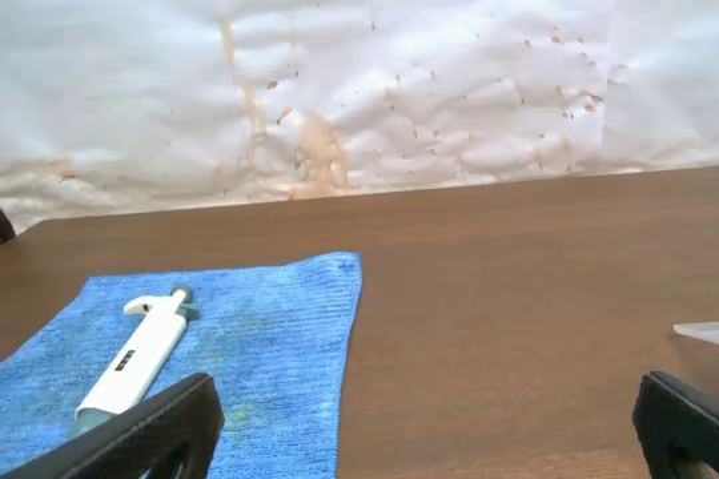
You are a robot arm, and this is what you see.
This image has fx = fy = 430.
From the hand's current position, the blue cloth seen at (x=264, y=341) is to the left.
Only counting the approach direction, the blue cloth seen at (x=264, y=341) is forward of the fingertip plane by 20.7 centimeters.
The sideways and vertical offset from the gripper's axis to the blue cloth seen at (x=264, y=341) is 14.2 centimeters to the left and 16.3 centimeters down.
